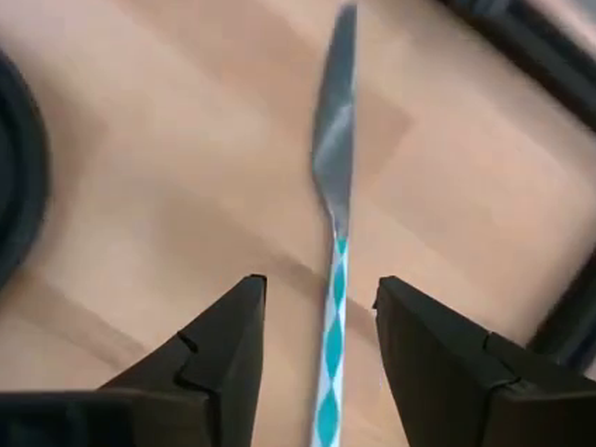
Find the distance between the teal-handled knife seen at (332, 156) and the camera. 21.7 cm
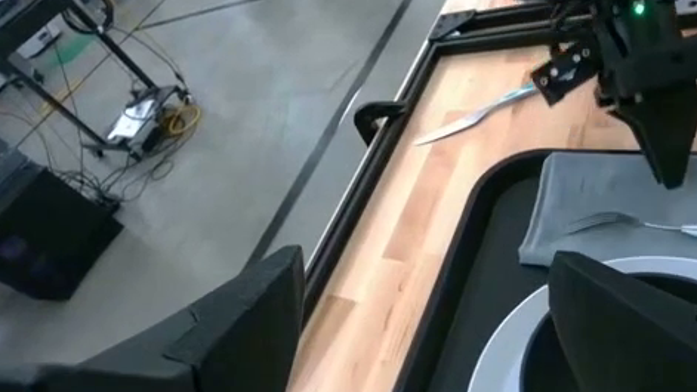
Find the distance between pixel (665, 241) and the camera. 37.0 cm
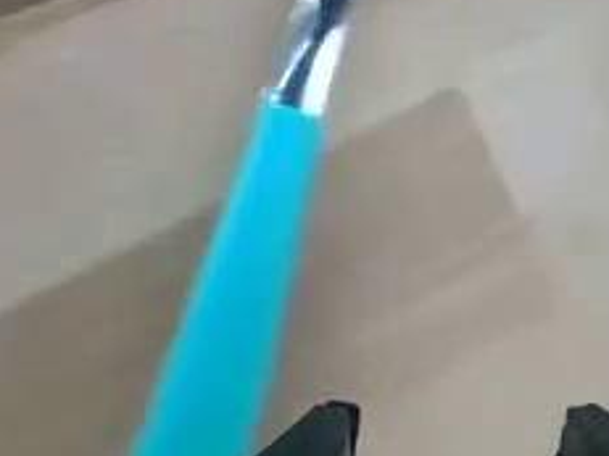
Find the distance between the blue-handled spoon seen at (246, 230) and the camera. 13.7 cm
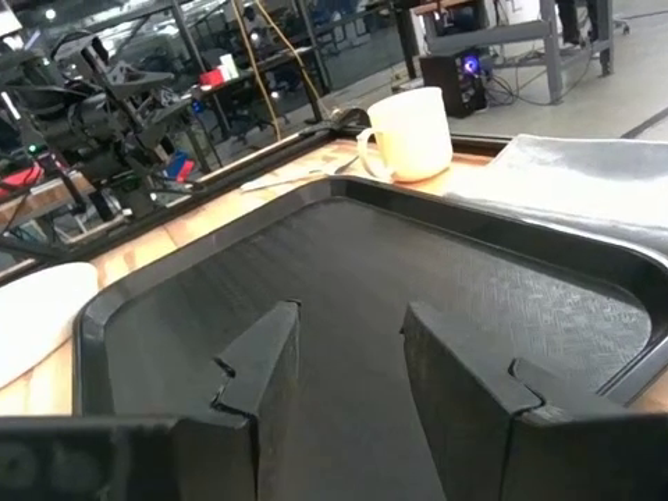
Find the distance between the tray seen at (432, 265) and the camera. 37.8 cm
